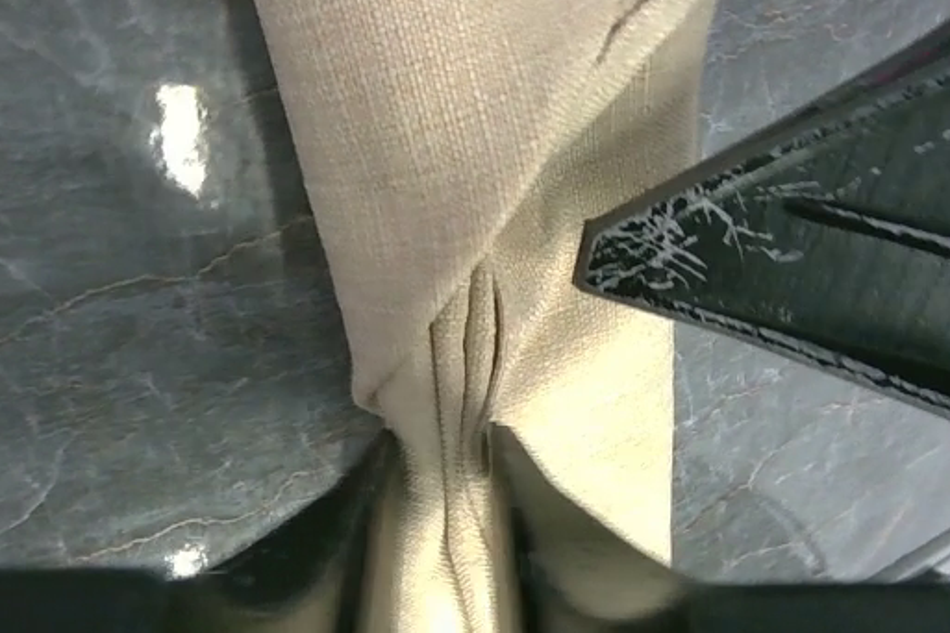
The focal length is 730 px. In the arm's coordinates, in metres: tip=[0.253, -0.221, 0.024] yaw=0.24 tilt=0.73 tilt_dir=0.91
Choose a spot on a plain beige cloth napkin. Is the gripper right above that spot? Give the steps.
Plain beige cloth napkin: pixel (487, 69)
Going straight down, the gripper lands at: (443, 445)
Gap right in the picture ~ 0.000 m
Gap up in the picture ~ 0.073 m
Picture right, in the arm's axes = (cos(yaw), sin(yaw)) = (cos(0.24), sin(0.24)) = (0.971, 0.238)
Picture up, in the arm's axes = (-sin(yaw), cos(yaw)) = (-0.238, 0.971)
Move = gap right * picture right + gap up * picture up = 0.000 * (0.971, 0.238) + 0.073 * (-0.238, 0.971) = (-0.017, 0.071) m
New position = tip + move = (0.253, -0.221) + (-0.017, 0.071) = (0.236, -0.150) m
Distance to move = sqrt((-0.017)**2 + 0.071**2) = 0.073 m
Lined up (within 0.02 m)? 0.073 >= 0.02, so no
